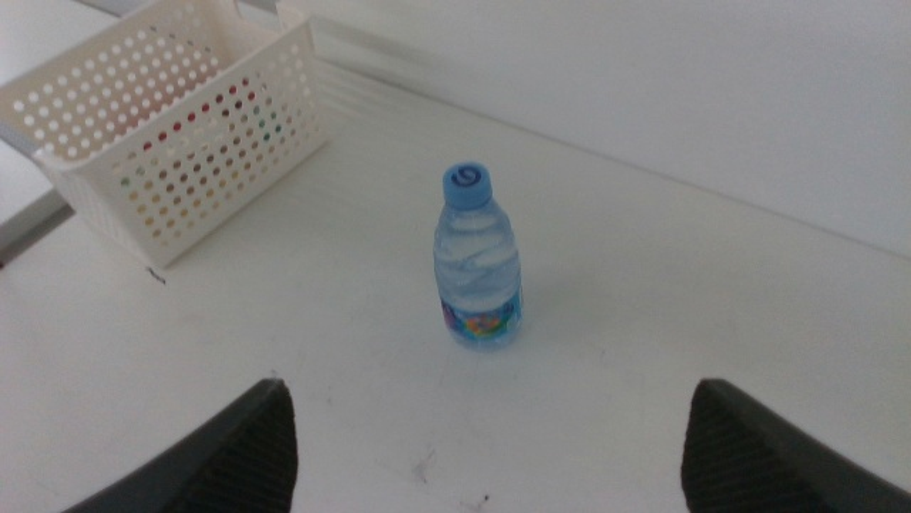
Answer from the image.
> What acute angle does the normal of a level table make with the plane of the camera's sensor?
49 degrees.
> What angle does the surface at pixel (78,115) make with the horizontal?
89 degrees.
